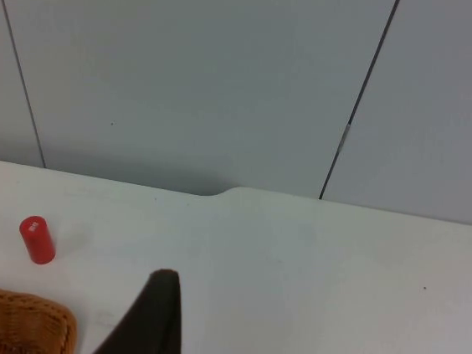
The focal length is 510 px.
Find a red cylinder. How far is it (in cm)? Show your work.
Pixel: (38, 239)
Edges: (25, 245), (50, 235)
Size in the image = sqrt((50 - 25)^2 + (245 - 235)^2) = 27 px
Real size: about 3.0 cm
Distance = focal length * real size / size in the image = 510 * 3.0 / 27 = 56.7 cm
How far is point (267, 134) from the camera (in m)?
0.642
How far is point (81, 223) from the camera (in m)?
0.666
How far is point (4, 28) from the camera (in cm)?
58.4
